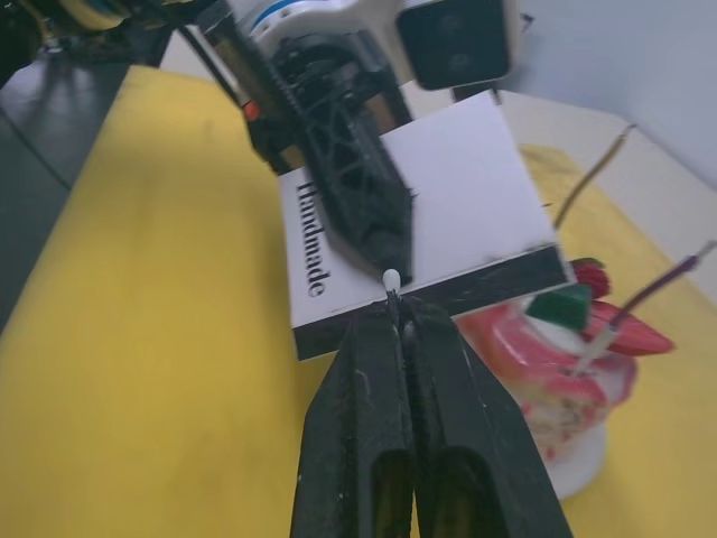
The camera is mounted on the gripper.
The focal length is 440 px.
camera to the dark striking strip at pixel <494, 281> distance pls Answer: 0.124 meters.
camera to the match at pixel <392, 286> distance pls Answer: 0.111 meters.
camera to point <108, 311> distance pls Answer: 0.215 meters.
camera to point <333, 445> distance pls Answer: 0.062 meters.
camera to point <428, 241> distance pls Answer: 0.135 meters.
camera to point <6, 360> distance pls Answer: 0.185 meters.
